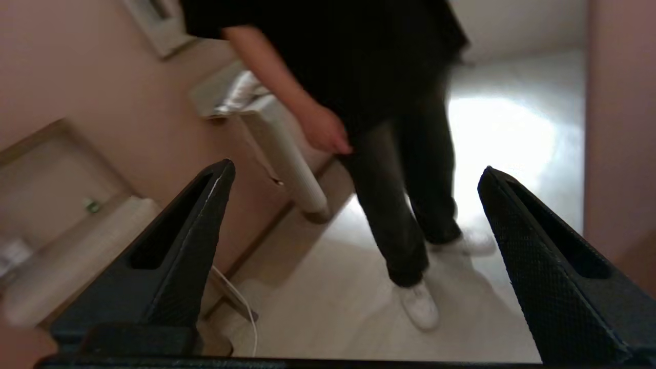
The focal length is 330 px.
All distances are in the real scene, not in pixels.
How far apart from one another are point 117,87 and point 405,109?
3.964ft

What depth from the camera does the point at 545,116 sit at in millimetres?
1773

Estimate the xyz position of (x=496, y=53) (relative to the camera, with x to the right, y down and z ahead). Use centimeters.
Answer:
(130.8, -104.3, 253.3)

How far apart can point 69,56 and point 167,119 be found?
406 millimetres

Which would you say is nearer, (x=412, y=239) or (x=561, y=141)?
(x=412, y=239)

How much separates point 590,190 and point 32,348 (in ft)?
5.957

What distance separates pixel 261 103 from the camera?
148.3 cm

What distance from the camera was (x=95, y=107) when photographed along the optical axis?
1.315m

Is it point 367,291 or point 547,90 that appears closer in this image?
point 367,291

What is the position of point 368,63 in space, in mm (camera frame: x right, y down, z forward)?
(93, -277, 736)

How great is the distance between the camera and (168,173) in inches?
61.10

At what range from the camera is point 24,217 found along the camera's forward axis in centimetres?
116.6

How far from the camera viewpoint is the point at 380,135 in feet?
2.865

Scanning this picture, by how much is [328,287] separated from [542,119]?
1.435 m

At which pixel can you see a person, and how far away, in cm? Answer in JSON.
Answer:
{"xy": [380, 103], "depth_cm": 77.9}

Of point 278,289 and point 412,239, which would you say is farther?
point 278,289

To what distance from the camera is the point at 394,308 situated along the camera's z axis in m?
1.272

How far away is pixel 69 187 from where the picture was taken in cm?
124.8
